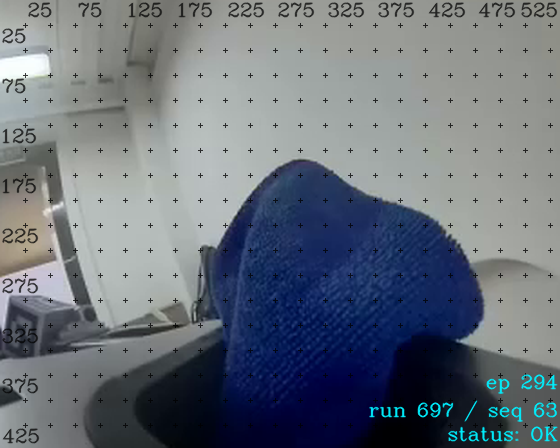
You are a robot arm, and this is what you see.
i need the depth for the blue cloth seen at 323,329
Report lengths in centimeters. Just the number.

7.0

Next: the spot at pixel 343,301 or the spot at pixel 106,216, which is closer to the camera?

spot at pixel 343,301

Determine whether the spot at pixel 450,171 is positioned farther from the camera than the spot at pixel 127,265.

No

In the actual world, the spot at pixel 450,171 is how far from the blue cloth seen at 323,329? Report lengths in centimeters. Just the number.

42.8

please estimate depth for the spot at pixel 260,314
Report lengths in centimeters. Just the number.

7.6

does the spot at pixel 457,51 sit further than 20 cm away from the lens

Yes

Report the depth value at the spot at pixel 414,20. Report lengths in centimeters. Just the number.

34.0

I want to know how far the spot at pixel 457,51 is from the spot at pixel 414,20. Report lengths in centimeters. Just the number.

9.5

